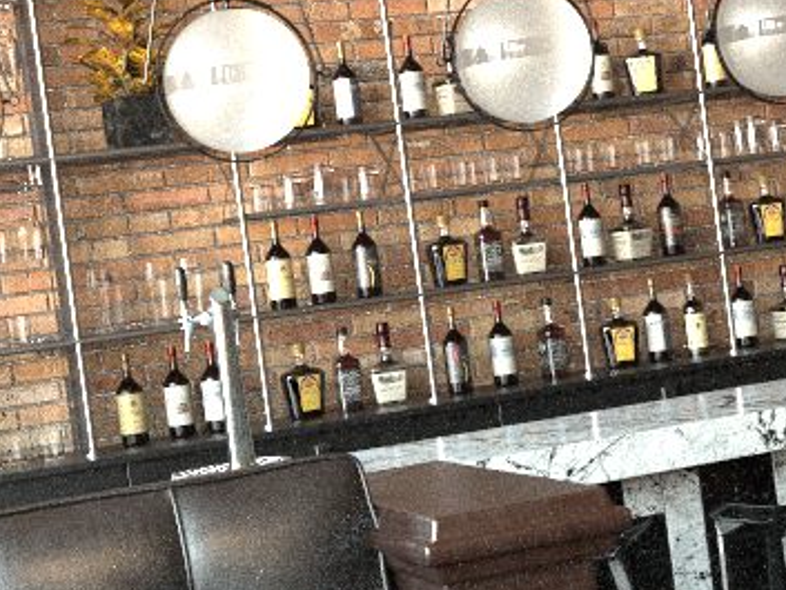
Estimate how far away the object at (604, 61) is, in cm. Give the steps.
Edges: (596, 30), (596, 100)
True size ~ 24.8 cm
Size in pixels = 100 - 30 = 70 px
Focal length ~ 1970 px
Depth = focal length * true size / size in pixels = 1970 * 24.8 / 70 = 697.9 cm
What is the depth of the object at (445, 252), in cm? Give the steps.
Edges: (445, 216), (448, 287)
True size ~ 24.1 cm
Size in pixels = sqrt((448 - 445)**2 + (287 - 216)**2) = 71 px
Depth = focal length * true size / size in pixels = 1970 * 24.1 / 71 = 668.7 cm
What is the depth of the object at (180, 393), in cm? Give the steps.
Edges: (169, 347), (178, 439)
True size ~ 30.1 cm
Size in pixels = sqrt((178 - 169)**2 + (439 - 347)**2) = 92 px
Depth = focal length * true size / size in pixels = 1970 * 30.1 / 92 = 644.5 cm
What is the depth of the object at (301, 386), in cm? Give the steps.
Edges: (297, 345), (313, 419)
True size ~ 25.2 cm
Size in pixels = sqrt((313 - 297)**2 + (419 - 345)**2) = 76 px
Depth = focal length * true size / size in pixels = 1970 * 25.2 / 76 = 653.2 cm
